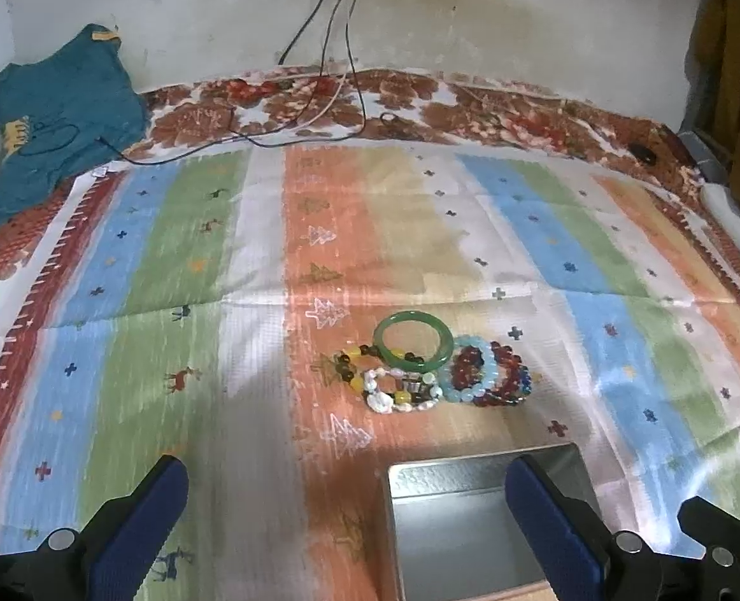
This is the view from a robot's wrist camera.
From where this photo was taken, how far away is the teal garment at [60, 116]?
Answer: 594 mm
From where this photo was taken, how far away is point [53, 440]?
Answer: 248 mm
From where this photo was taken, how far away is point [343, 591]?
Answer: 202 mm
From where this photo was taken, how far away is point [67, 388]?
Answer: 290 mm
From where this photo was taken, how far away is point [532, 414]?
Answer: 324 mm
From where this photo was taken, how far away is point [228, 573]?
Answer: 201 mm
